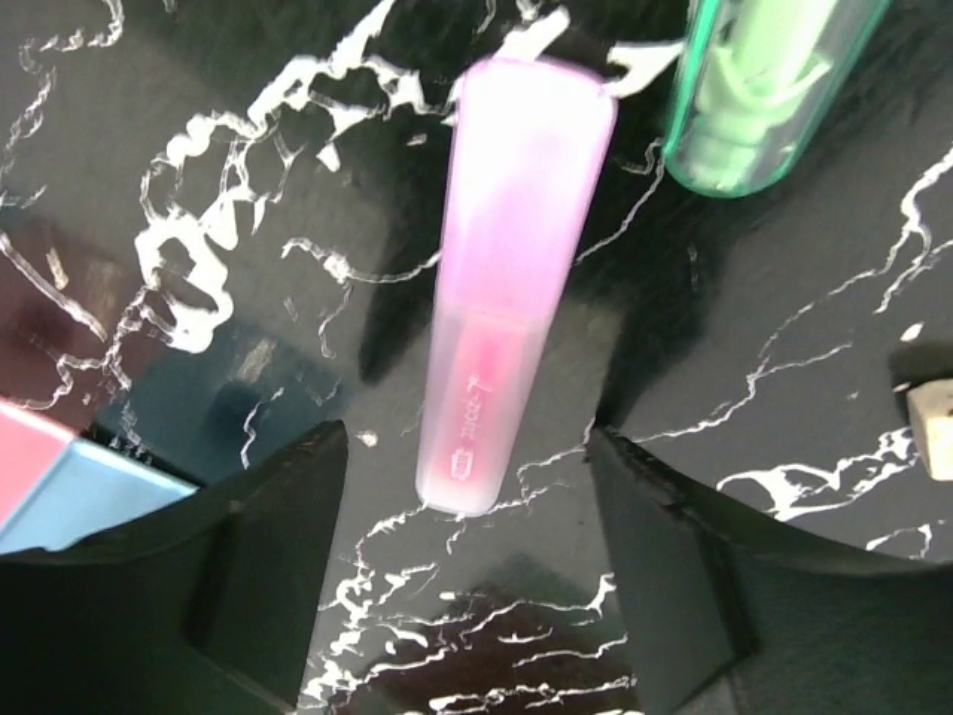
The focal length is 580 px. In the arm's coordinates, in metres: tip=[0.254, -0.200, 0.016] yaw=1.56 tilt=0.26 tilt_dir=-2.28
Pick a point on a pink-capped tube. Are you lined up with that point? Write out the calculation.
Pink-capped tube: pixel (533, 119)
Where the gripper would land: (471, 438)
Gap right in the image ≈ 0.011 m
Gap up in the image ≈ 0.084 m
Image right, in the arm's axes = (cos(yaw), sin(yaw)) = (cos(1.56), sin(1.56)) = (0.011, 1.000)
Image up, in the arm's axes = (-sin(yaw), cos(yaw)) = (-1.000, 0.011)
Move = gap right * image right + gap up * image up = 0.011 * (0.011, 1.000) + 0.084 * (-1.000, 0.011) = (-0.084, 0.012) m
Target = tip + move = (0.254, -0.200) + (-0.084, 0.012) = (0.170, -0.188) m
Length of the move = sqrt((-0.084)^2 + 0.012^2) = 0.085 m
Lined up (within 0.02 m)? 0.085 >= 0.02, so no
